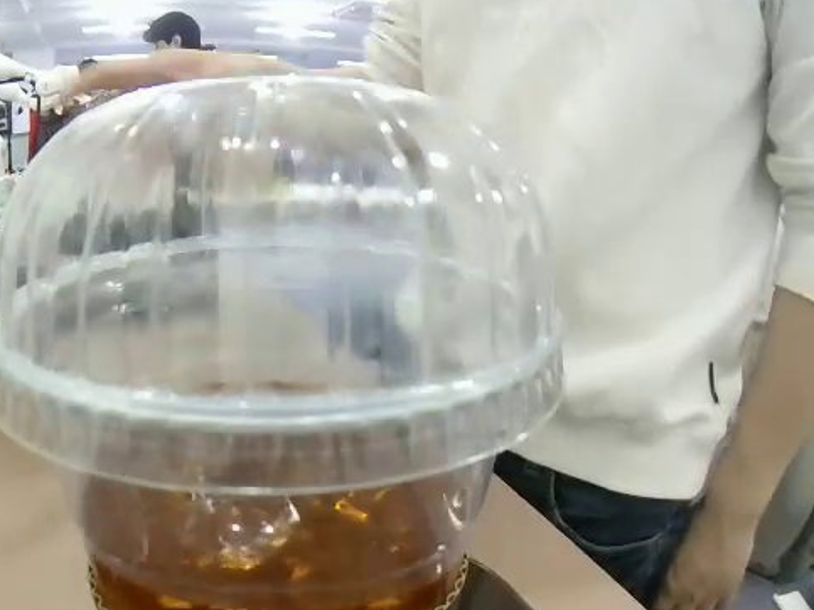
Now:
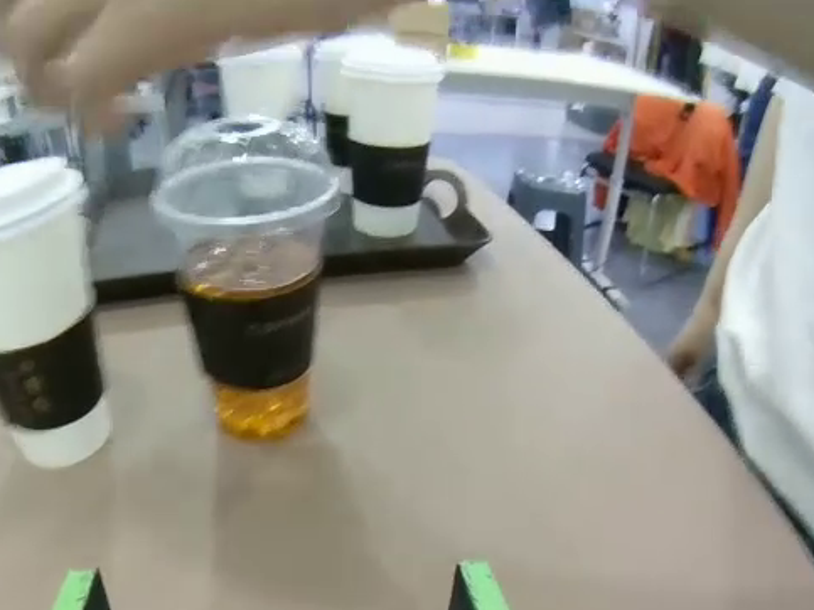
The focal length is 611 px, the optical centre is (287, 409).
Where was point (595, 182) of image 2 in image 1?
hidden
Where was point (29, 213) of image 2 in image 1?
out of view
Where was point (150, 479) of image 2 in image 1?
out of view
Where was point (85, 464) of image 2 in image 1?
out of view
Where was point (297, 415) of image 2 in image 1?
hidden
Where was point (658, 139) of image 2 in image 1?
hidden
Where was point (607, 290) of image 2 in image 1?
hidden
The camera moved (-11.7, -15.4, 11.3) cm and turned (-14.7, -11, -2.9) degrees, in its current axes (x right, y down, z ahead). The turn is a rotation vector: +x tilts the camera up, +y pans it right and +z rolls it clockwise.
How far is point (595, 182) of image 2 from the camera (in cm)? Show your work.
In image 1: hidden, so can't triangulate
Depth ≈ 242.3 cm
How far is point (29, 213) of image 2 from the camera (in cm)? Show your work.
In image 1: out of view, so can't triangulate
Depth ≈ 24.7 cm
